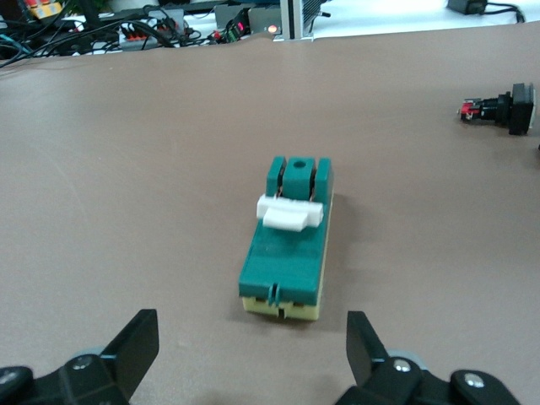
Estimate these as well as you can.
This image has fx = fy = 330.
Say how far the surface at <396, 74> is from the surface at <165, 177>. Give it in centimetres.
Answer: around 35.7cm
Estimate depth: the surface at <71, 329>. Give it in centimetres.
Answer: around 19.8cm
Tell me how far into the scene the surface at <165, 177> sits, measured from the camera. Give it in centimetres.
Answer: around 31.9cm
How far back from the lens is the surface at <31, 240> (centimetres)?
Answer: around 26.6cm
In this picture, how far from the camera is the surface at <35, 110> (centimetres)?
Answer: around 50.7cm
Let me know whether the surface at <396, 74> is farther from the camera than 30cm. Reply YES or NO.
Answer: YES
